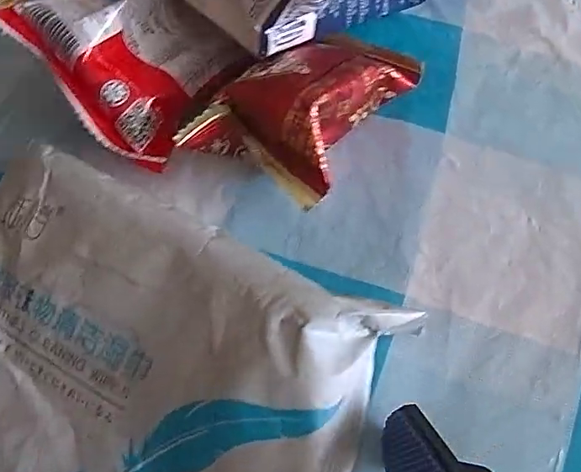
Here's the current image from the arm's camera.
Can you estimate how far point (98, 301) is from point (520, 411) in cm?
Around 11.0 centimeters

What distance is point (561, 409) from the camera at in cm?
Around 11.7 centimeters

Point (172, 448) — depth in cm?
Around 10.3 centimeters

